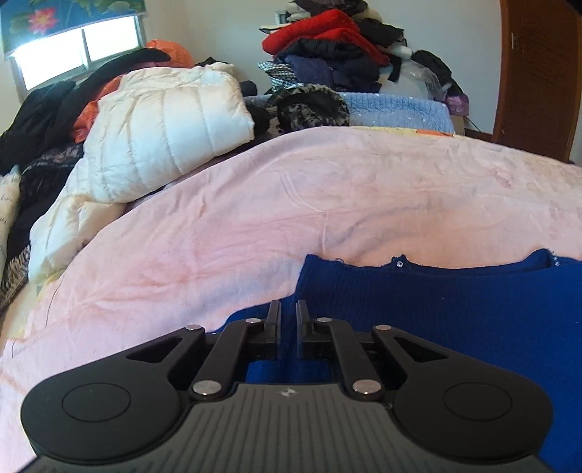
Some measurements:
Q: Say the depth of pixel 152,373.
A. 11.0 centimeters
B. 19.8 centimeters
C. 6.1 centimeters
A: C
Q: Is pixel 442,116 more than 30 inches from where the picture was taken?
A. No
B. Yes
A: A
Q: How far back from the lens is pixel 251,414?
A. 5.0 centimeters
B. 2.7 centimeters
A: A
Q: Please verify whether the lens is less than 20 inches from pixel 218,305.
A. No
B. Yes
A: B
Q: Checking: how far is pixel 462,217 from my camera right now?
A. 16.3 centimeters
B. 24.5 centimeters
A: B
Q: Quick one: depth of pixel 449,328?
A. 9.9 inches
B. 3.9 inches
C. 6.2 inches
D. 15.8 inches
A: C
